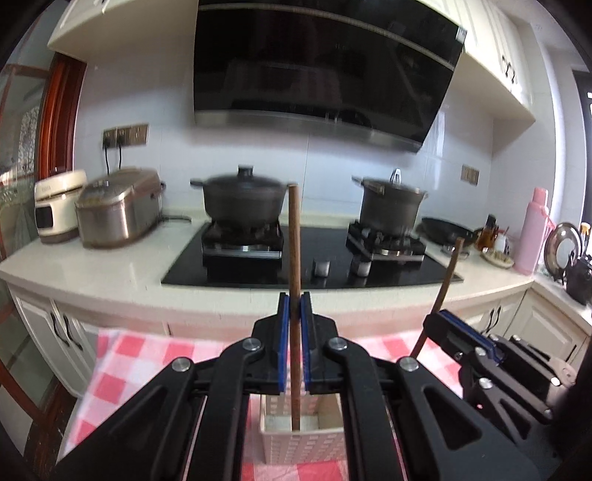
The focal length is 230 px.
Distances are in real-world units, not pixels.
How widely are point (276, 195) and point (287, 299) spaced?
0.486 metres

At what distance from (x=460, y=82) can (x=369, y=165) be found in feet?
2.786

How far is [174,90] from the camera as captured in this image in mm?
689

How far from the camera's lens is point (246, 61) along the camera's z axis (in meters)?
0.541

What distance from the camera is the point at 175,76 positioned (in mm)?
665

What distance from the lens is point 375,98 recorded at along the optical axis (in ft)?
2.189

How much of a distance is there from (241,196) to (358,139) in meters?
0.547

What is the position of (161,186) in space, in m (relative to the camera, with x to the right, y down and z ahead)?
(-0.488, -0.197, 0.712)

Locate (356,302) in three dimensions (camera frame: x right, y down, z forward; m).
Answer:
(0.120, 0.124, 0.434)

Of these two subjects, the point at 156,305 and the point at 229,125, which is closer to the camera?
the point at 156,305

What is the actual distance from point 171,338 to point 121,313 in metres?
0.118

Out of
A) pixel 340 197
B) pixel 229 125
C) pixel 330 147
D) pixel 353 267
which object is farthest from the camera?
pixel 340 197

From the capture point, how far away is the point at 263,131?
32.31 inches

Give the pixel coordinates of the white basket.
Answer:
[301, 445]

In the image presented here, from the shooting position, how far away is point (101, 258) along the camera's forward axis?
45.8 cm

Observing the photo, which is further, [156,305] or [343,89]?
[343,89]

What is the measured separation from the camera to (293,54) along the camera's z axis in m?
0.538

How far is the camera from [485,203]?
1.100m
